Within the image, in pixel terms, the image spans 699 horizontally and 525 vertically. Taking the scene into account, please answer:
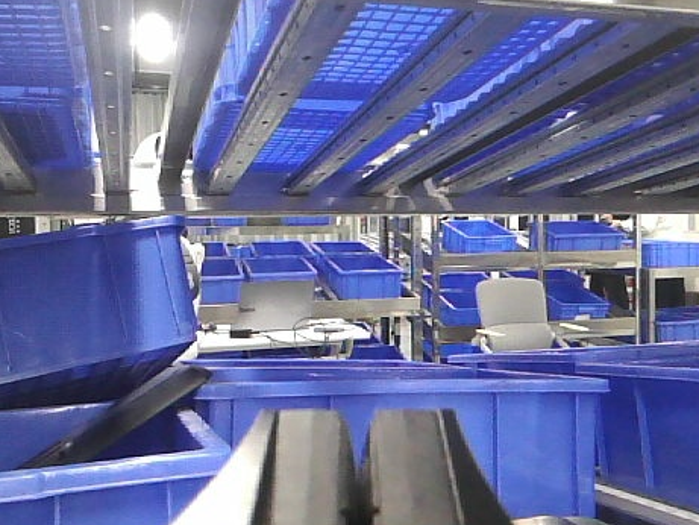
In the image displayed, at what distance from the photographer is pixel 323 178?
4.170 feet

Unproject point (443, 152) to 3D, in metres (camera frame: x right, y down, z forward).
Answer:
(0.140, -0.165, 1.113)

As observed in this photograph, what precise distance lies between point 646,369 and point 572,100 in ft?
1.15

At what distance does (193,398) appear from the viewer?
78.7 centimetres

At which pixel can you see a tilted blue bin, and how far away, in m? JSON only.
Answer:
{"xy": [46, 305], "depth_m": 0.938}

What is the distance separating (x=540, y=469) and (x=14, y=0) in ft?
2.35

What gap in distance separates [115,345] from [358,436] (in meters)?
0.33

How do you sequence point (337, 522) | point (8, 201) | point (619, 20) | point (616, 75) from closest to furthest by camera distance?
point (337, 522), point (619, 20), point (616, 75), point (8, 201)

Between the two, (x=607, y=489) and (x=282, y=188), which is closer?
(x=607, y=489)

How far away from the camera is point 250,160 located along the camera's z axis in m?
1.08

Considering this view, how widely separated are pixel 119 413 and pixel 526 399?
447 mm

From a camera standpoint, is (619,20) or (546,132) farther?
(546,132)

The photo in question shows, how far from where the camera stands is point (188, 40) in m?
0.73

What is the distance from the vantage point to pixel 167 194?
1.30m

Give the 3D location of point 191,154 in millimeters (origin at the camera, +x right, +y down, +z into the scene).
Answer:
(-262, -181, 1238)

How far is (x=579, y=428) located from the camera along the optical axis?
2.890 feet

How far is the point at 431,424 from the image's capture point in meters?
0.11

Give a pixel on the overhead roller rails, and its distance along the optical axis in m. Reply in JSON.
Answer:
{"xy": [258, 79], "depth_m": 0.810}

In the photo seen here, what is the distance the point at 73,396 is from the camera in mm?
1016
